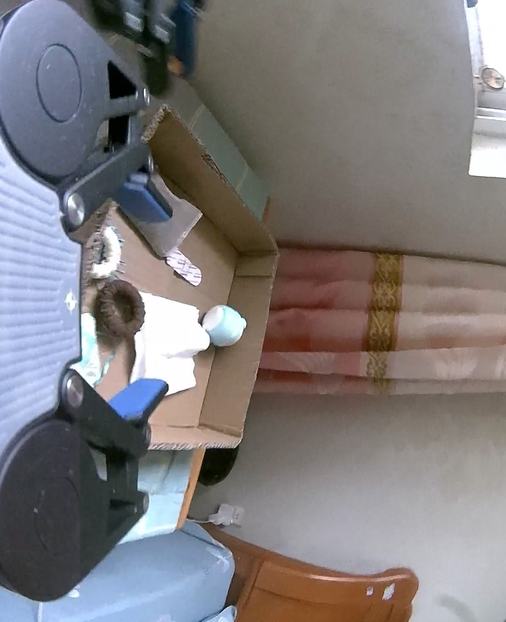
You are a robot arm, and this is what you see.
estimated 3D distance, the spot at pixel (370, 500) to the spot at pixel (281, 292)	75.3 cm
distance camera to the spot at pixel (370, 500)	82.9 cm
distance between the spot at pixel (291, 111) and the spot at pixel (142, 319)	34.3 cm
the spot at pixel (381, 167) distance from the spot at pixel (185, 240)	33.9 cm
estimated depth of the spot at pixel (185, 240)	32.7 cm
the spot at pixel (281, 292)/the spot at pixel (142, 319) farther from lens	the spot at pixel (281, 292)
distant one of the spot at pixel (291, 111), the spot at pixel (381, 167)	the spot at pixel (381, 167)
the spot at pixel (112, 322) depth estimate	23.3 cm
